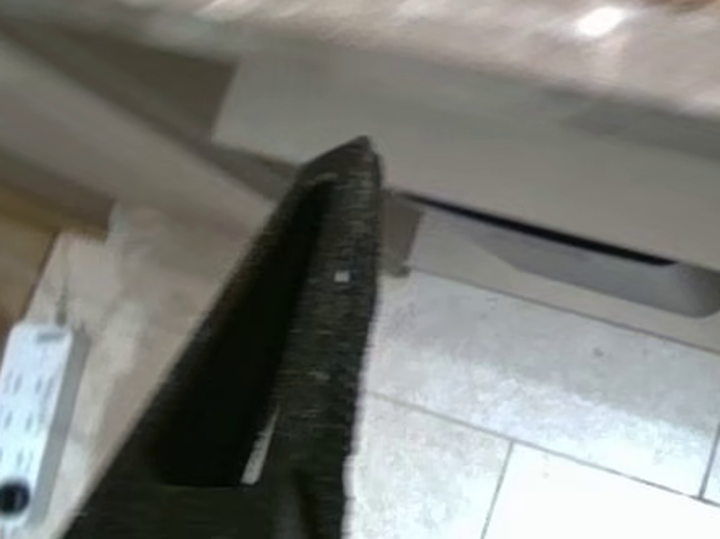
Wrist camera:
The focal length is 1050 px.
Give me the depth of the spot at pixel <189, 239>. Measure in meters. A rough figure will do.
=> 1.30 m
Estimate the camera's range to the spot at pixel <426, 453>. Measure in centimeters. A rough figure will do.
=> 112 cm
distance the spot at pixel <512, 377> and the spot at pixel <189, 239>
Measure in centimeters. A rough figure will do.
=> 44 cm
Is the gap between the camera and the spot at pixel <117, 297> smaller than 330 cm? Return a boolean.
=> True
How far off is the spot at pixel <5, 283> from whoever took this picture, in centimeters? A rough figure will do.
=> 136 cm
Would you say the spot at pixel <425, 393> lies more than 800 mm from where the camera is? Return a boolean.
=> True
